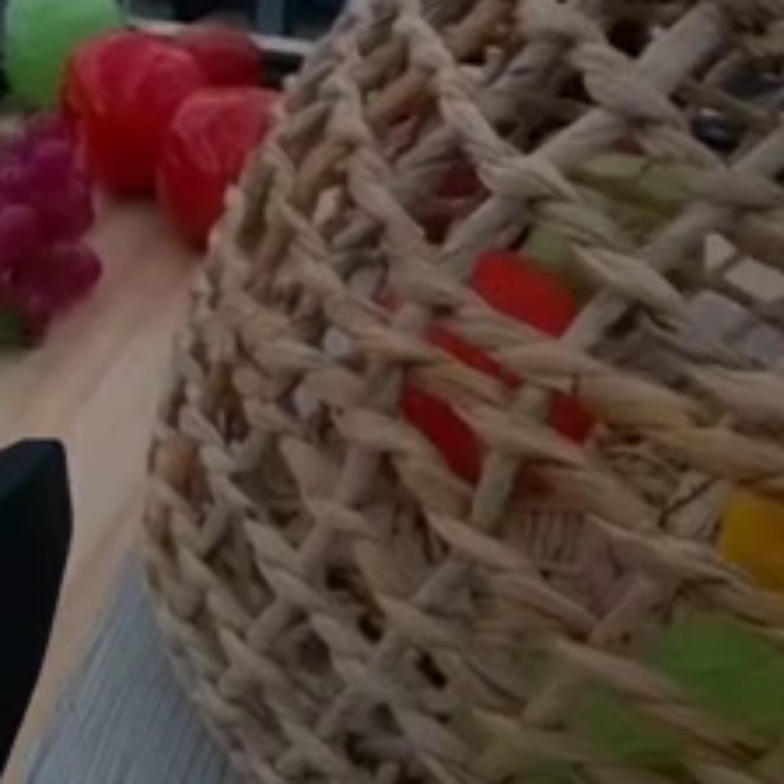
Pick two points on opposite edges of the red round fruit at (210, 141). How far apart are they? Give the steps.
Actual size ≈ 6.8 cm
Opposite edges: (169, 215), (240, 90)
Size in the image = √((240 - 169)² + (215 - 90)²) = 144 px
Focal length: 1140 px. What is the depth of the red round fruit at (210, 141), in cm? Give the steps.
Distance from the camera = focal length × actual size / size in the image = 1140 × 6.8 / 144 = 53.8 cm
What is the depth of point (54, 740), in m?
0.27
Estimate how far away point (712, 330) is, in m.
0.15
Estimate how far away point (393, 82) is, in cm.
19.7
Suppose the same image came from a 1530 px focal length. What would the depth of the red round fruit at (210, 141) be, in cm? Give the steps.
Distance from the camera = focal length × actual size / size in the image = 1530 × 6.8 / 144 = 72.2 cm
